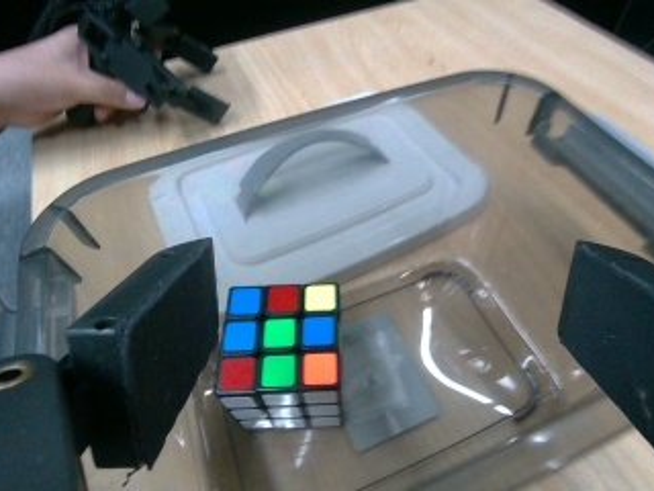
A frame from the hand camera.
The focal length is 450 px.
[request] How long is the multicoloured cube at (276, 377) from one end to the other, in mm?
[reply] 75 mm
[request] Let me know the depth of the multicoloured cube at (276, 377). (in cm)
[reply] 20 cm
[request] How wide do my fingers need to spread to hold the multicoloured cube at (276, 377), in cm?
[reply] 5 cm
